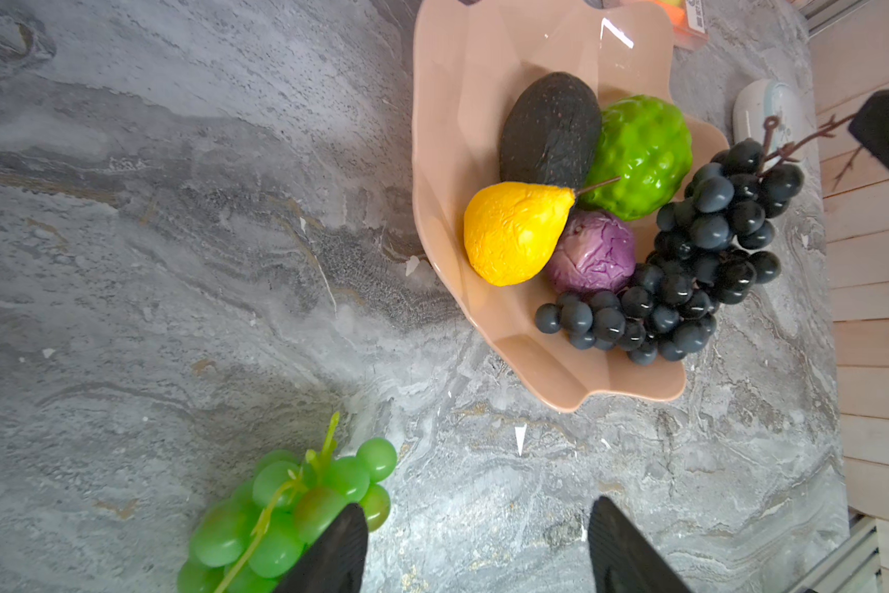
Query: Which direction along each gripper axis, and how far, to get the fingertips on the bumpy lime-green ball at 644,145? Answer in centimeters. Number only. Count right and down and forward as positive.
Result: 10.1, -8.2, 16.4
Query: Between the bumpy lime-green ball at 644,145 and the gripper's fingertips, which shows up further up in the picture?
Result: the bumpy lime-green ball at 644,145
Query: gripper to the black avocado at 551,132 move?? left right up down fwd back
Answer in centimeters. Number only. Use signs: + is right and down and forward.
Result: 4.4, -8.8, 15.8
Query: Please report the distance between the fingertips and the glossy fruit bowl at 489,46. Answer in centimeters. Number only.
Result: 22.5
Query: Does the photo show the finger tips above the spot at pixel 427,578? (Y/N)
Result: Y
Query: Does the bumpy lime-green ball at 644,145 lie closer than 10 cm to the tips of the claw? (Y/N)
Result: N
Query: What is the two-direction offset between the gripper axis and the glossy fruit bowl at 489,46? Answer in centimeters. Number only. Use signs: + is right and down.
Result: 1.0, -13.0
